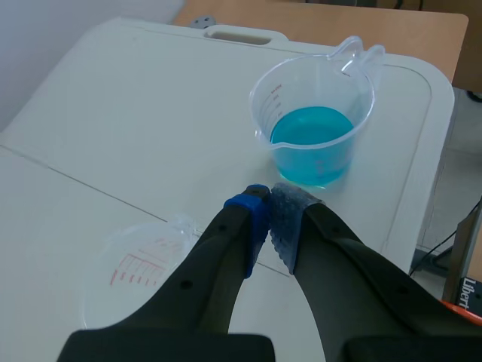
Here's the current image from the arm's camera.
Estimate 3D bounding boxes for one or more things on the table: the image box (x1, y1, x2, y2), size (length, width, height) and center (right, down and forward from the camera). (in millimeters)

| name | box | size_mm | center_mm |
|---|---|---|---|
| clear plastic measuring cup | [249, 36, 385, 186] | [113, 93, 80] | [66, -56, 270] |

